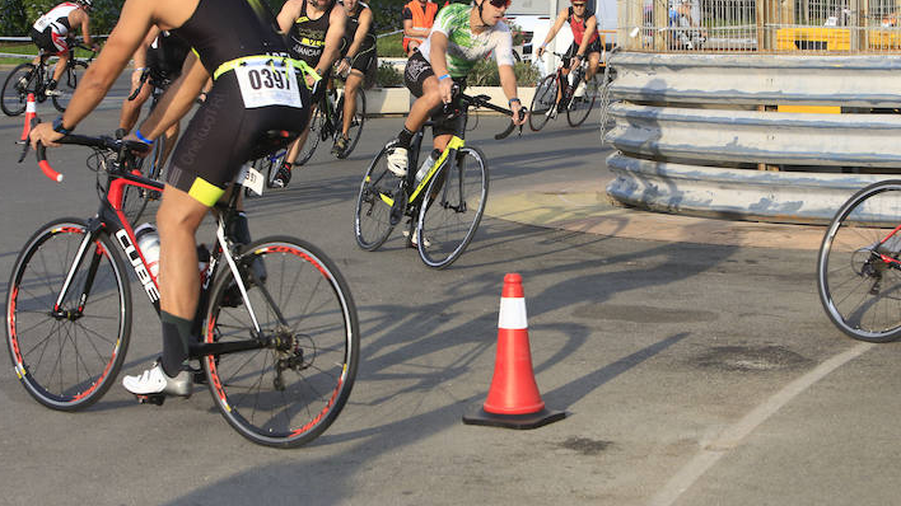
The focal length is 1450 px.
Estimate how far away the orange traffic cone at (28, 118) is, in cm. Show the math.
Opposite edges: (33, 92), (24, 144)
Real size ≈ 21.3 cm
Size in pixels = √((33 − 24)² + (144 − 92)²) = 53 px
Distance from the camera = focal length × real size / size in pixels = 1450 × 21.3 / 53 = 582.7 cm
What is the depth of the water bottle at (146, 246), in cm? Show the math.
Opposite edges: (140, 224), (158, 276)
Real size ≈ 21.6 cm
Size in pixels = √((158 − 140)² + (276 − 224)²) = 55 px
Distance from the camera = focal length × real size / size in pixels = 1450 × 21.6 / 55 = 569.5 cm
